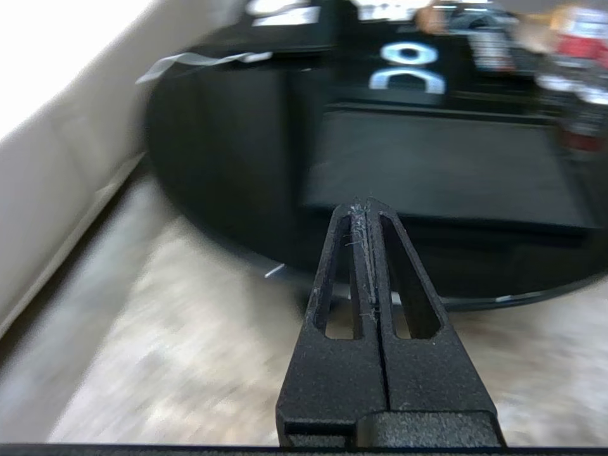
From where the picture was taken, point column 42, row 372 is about 90cm away.
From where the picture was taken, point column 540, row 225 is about 50cm away.
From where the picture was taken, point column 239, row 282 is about 104cm away.
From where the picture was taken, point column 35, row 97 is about 87cm away.
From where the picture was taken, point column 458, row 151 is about 63cm away.
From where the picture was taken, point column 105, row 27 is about 109cm away.
